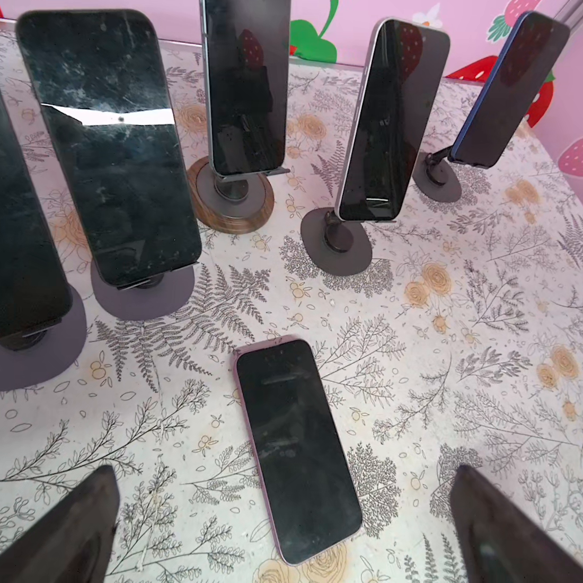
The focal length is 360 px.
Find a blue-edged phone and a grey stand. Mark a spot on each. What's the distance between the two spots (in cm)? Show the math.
Blue-edged phone: at (537, 41), depth ~ 37.2 cm
Grey stand: at (335, 239), depth ~ 38.5 cm
Offset in the image plane ~ 28.4 cm
Depth offset = 38.5 - 37.2 = 1.3 cm
Straight-line distance = sqrt(offset in the image plane**2 + depth offset**2) = sqrt(28.4**2 + 1.3**2) = 28.4 cm
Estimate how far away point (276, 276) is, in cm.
35.3
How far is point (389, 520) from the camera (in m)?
0.290
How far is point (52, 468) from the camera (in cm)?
23.7
